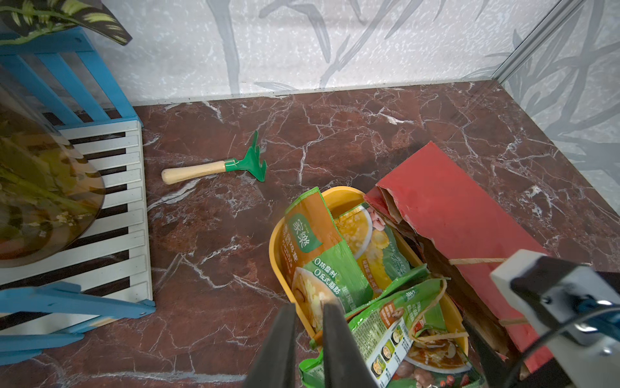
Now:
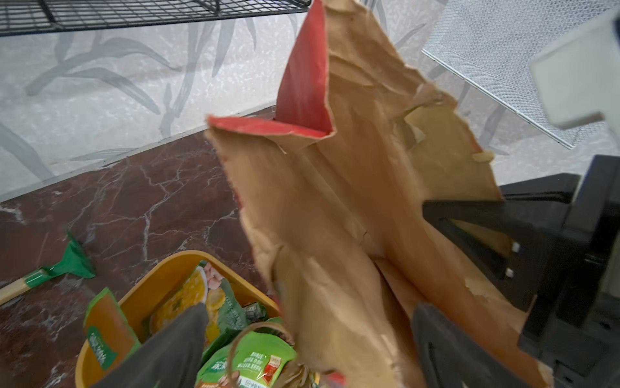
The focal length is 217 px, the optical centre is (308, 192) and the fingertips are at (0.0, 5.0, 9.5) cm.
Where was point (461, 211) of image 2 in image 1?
out of view
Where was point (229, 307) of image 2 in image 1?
[392, 252]
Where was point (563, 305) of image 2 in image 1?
out of view
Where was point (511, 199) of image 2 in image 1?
out of view
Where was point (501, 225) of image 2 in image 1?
out of view
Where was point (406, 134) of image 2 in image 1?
out of view
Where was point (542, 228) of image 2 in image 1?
out of view
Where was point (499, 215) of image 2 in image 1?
out of view
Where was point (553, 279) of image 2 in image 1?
out of view
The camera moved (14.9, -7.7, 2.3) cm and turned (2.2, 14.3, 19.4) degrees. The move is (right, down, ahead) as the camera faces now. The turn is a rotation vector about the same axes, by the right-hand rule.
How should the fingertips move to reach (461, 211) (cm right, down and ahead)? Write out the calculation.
Match in image 1: out of view, so can't triangulate
Depth by eye ≈ 14.2 cm
Right of the camera = (x - centre x) × depth / focal length = (461 - 308) × 14.2 / 217 = 10.0 cm
Down from the camera = (y - centre y) × depth / focal length = (211 - 192) × 14.2 / 217 = 1.2 cm
From the fingertips = (right, down, depth) - fingertips = (10.0, 1.2, 14.2) - (0.0, 5.0, 9.5) = (10.0, -3.8, 4.7) cm
Between the fingers? no
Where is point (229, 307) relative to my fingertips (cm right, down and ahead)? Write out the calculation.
Match in image 1: (392, 252)
Lens distortion: small
Corrected for the turn = (392, 252) rotated by (-2.2, -14.3, -19.4) degrees = (351, 236)
Parallax in x = 351 - 229 = 122 px
Pixels from centre = 351 - 308 = 43 px
Depth = (focal length × move right - pixels from centre × move ahead) / parallax = (217 × 14.9 - 43 × 2.3) / 122 = (3233.3 - 98.9) / 122 = 3134.4 / 122 = 25.7 cm
Right of the camera ≈ -9.4 cm
Down from the camera ≈ 12.7 cm
From the fingertips = (right, down, depth) - fingertips = (-9.4, 12.7, 25.7) - (0.0, 5.0, 9.5) = (-9.4, 7.7, 16.2) cm
Between the fingers? no
